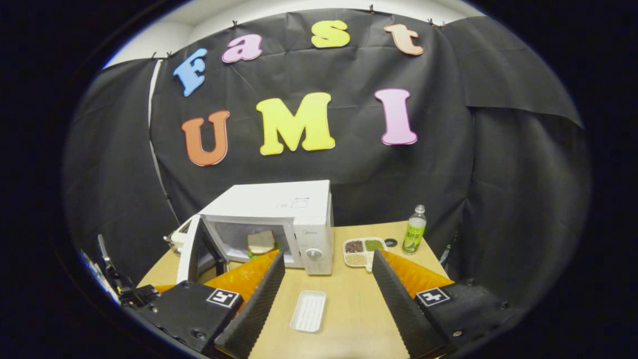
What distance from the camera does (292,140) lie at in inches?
32.23

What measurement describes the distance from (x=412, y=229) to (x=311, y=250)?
330mm

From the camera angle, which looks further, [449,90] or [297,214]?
[449,90]

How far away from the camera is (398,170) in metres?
0.787

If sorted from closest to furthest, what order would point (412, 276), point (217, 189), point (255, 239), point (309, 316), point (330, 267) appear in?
1. point (412, 276)
2. point (309, 316)
3. point (330, 267)
4. point (255, 239)
5. point (217, 189)

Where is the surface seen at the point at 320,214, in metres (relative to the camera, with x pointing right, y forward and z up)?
(0.003, 0.446, -0.102)

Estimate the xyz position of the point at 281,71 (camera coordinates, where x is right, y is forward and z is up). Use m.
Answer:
(-0.189, 0.704, 0.604)

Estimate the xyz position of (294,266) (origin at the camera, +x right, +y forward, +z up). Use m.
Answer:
(-0.087, 0.539, -0.339)

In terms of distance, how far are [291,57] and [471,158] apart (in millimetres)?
1113

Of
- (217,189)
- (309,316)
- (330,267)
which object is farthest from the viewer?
(217,189)

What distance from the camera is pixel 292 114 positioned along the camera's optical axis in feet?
2.573

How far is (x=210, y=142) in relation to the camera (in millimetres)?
821

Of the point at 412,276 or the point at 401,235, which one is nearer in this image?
the point at 412,276

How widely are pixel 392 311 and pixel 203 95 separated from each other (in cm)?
114.6

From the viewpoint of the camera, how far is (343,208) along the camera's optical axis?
0.883 metres

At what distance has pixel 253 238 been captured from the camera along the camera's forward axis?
2.004ft

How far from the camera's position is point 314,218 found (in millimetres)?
434

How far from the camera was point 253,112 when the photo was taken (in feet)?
2.530

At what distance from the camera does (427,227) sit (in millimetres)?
859

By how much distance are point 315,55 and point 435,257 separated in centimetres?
111.5

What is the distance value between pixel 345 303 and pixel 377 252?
1.348 ft

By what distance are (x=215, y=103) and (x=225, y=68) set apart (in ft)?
0.768

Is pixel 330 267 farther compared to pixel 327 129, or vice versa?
pixel 327 129
